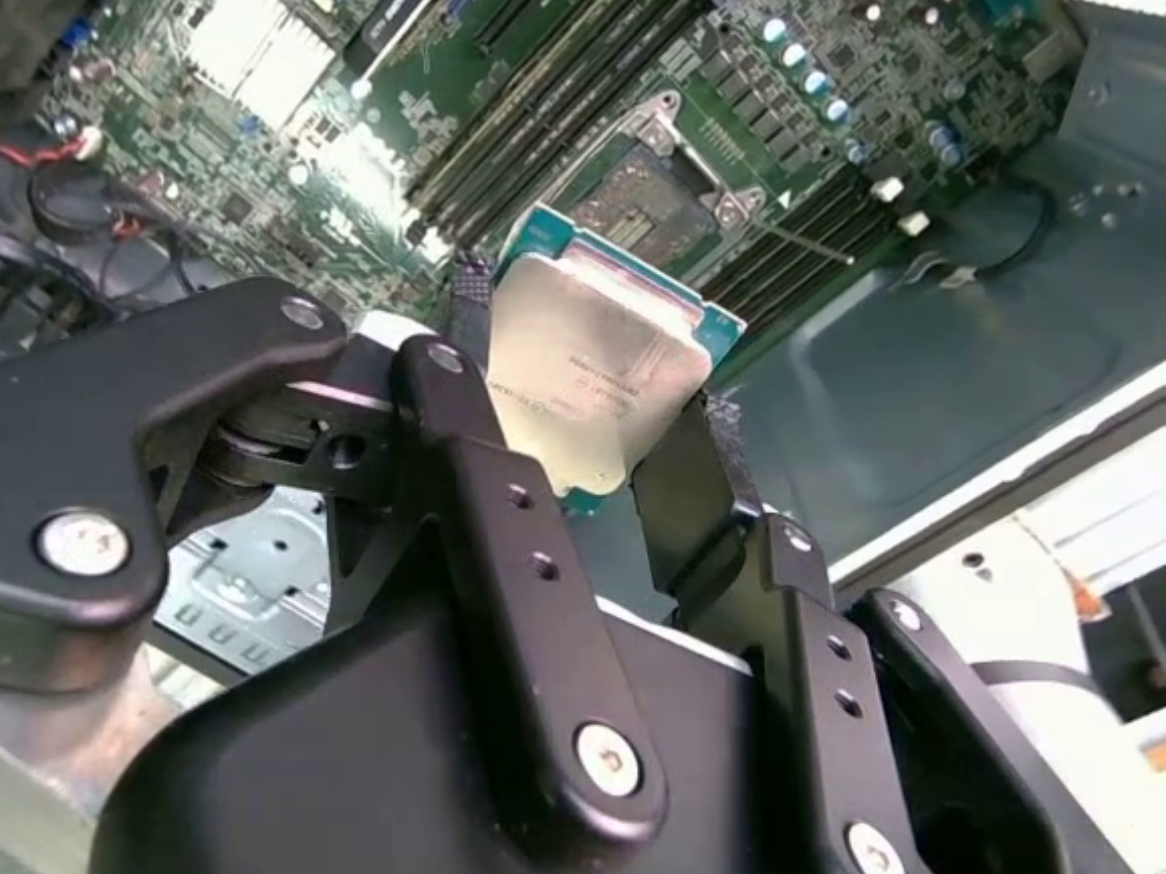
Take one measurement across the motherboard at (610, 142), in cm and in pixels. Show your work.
Real span ≈ 38.6 cm
Edge pixels: (107, 142), (1033, 142)
Apparent span = 1033 - 107 = 926 px
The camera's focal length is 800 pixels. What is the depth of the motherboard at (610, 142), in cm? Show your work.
Depth = focal length × real span / apparent span = 800 × 38.6 / 926 = 33.3 cm
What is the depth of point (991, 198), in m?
0.324
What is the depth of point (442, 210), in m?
0.345
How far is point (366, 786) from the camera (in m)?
0.059
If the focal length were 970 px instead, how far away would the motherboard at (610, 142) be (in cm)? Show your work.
Depth = focal length × real span / apparent span = 970 × 38.6 / 926 = 40.4 cm
